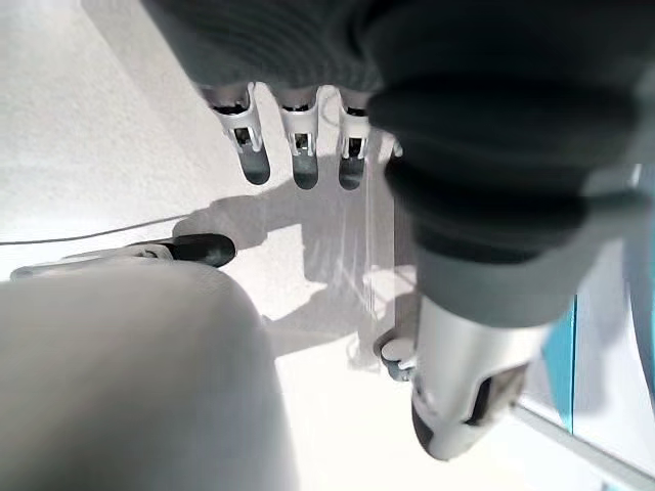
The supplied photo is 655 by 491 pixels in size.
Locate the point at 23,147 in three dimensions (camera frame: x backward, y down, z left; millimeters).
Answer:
(-530, -206, 506)

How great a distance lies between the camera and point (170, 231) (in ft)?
2.028

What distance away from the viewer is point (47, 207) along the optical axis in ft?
1.802

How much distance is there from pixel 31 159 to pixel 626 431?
3.077 ft

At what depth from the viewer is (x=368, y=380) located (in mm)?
792

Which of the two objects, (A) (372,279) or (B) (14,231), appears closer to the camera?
(B) (14,231)

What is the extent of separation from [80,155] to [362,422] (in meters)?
0.831

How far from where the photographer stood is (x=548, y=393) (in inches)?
17.33

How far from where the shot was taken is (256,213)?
26.23 inches

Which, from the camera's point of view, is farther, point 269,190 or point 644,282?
point 269,190

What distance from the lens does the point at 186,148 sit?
2.010ft

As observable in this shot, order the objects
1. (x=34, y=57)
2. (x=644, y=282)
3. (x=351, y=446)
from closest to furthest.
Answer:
(x=644, y=282) < (x=34, y=57) < (x=351, y=446)

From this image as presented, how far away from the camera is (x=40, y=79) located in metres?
0.531

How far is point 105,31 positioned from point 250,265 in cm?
48.4

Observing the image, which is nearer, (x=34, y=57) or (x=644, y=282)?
(x=644, y=282)

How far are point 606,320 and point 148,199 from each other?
0.728 metres

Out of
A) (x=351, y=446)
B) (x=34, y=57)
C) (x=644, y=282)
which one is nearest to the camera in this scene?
(x=644, y=282)

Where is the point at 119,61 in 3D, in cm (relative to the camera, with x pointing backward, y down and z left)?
(-56.6, -37.4, 36.6)

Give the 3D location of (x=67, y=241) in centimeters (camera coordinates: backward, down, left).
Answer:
(-56.4, -5.1, 45.9)

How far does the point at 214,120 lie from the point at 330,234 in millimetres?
331

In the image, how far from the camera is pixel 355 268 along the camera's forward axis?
75.0cm

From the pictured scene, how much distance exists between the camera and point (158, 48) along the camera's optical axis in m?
0.582

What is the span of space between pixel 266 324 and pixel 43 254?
1.379 ft
